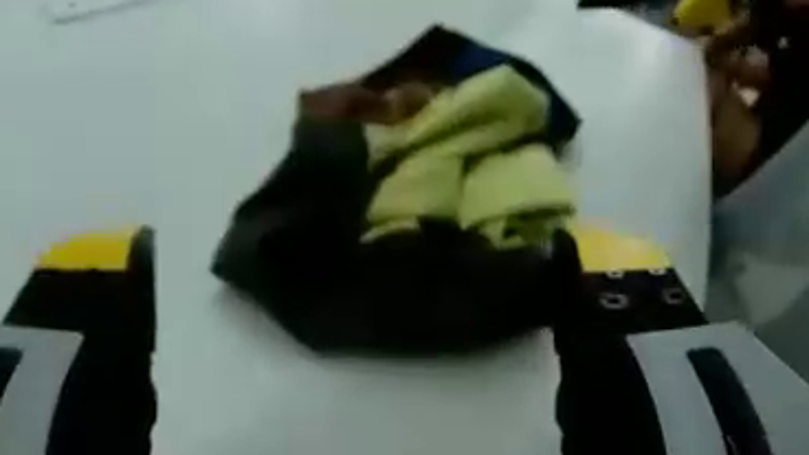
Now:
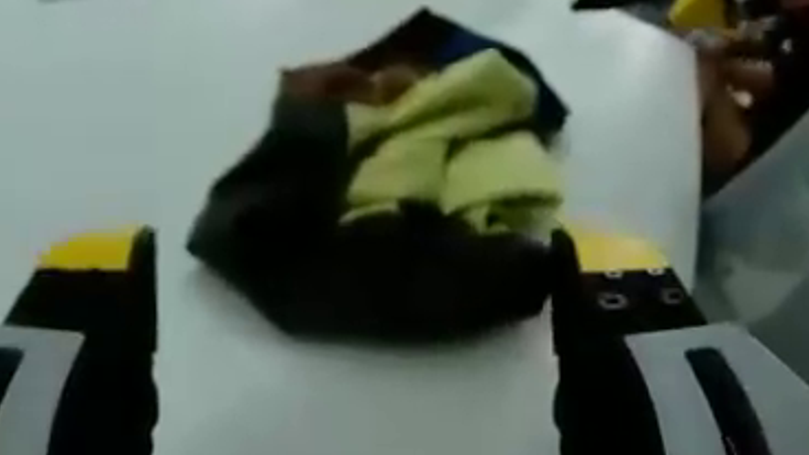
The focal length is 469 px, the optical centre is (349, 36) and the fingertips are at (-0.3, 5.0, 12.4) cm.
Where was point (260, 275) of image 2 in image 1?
[284, 295]
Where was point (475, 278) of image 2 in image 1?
[492, 290]
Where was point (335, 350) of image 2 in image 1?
[354, 364]
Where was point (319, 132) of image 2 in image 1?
[340, 153]
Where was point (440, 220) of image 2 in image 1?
[458, 235]
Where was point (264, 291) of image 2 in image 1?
[287, 309]
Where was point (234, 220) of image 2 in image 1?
[259, 242]
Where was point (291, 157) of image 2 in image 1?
[312, 178]
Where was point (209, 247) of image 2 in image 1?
[234, 268]
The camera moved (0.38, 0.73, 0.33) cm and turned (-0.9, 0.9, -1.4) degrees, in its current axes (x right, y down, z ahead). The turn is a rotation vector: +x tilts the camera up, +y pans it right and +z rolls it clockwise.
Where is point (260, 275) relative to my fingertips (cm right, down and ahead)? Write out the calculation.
Match in image 1: (284, 295)
Lens distortion: too large to triangulate
Depth by eye ≈ 18.2 cm
Right of the camera ≈ -3.9 cm
Down from the camera ≈ 10.4 cm
From the fingertips = (right, down, depth) − fingertips = (-3.9, 10.4, 18.2) − (-0.3, 5.0, 12.4) = (-3.6, 5.4, 5.8) cm
Between the fingers? no
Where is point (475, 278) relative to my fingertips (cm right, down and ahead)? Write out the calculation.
Match in image 1: (492, 290)
Lens distortion: too large to triangulate
Depth by eye ≈ 18.2 cm
Right of the camera ≈ 5.6 cm
Down from the camera ≈ 10.7 cm
From the fingertips = (right, down, depth) − fingertips = (5.6, 10.7, 18.2) − (-0.3, 5.0, 12.4) = (5.9, 5.7, 5.8) cm
Between the fingers? no
